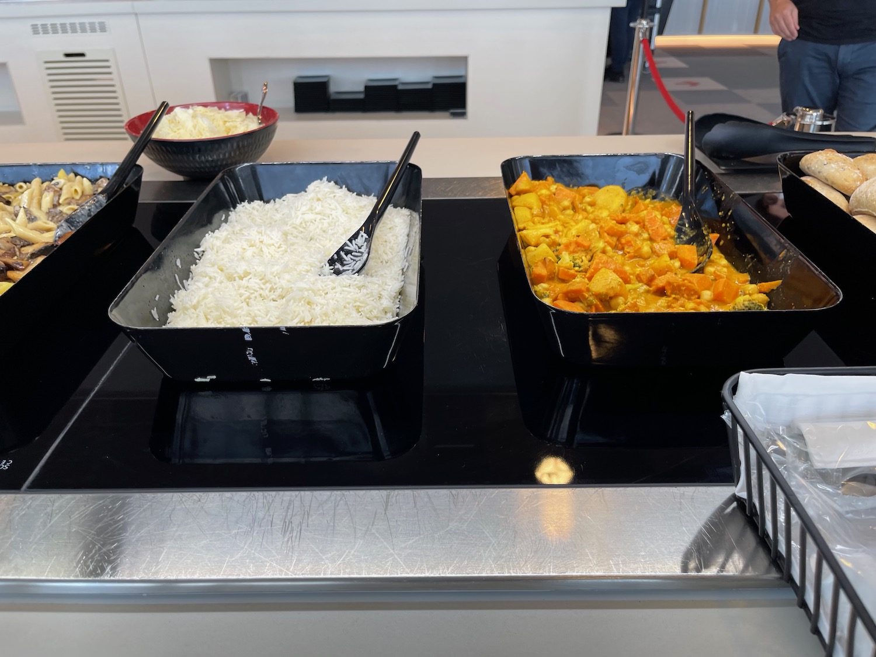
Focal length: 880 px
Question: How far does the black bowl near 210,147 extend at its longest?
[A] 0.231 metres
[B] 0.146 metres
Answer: A

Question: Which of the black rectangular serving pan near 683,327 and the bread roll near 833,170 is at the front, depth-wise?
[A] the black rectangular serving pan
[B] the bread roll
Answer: A

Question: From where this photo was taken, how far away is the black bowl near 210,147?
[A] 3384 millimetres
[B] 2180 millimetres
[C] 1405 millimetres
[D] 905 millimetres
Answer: C

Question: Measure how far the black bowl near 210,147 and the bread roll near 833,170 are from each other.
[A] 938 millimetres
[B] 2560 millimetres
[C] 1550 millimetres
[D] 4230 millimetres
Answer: A

